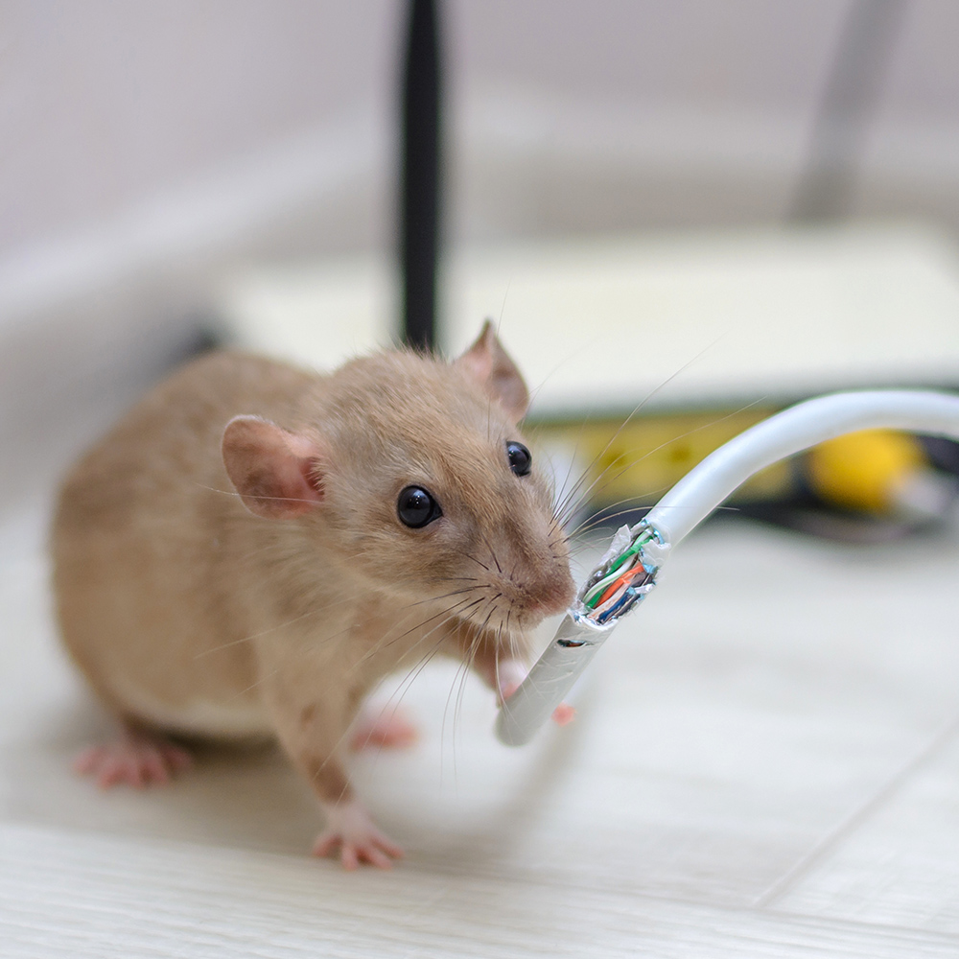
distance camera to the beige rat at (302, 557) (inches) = 10
